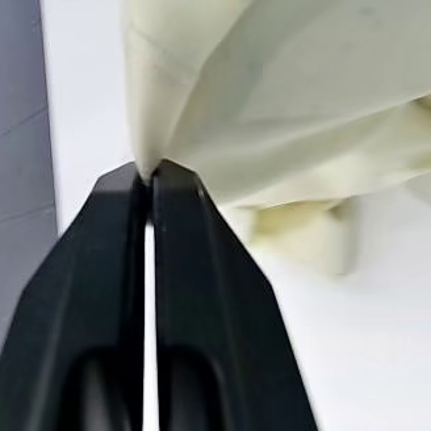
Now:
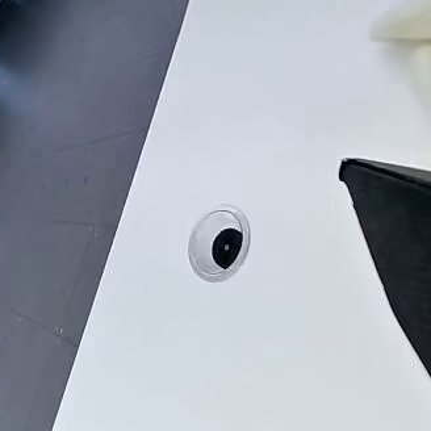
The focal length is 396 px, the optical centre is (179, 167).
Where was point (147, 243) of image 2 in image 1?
hidden
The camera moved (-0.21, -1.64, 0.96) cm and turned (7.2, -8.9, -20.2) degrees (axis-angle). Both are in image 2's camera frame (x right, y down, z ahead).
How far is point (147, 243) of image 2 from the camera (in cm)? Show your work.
Match in image 1: hidden, so can't triangulate
Depth ≈ 43.5 cm
